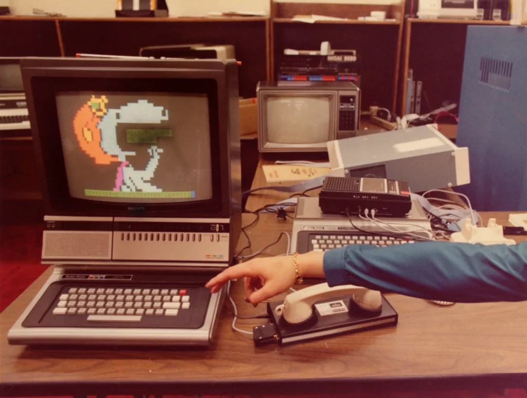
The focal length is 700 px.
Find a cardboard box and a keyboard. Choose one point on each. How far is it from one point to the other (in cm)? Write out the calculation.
Cardboard box: pixel (248, 116), depth ≈ 272.1 cm
Keyboard: pixel (121, 306), depth ≈ 125.3 cm
Gap across the image ≈ 55.1 cm
Depth gap = 272.1 - 125.3 = 146.8 cm
Total distance = sqrt(gap across the image^2 + depth gap^2) = sqrt(55.1^2 + 146.8^2) = 156.8 cm
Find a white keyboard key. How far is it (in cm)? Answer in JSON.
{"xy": [114, 318], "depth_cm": 122.4}
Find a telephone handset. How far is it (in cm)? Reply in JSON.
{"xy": [323, 291], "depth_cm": 124.8}
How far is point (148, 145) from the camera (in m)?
1.327
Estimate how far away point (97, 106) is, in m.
1.308
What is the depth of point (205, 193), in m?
1.361
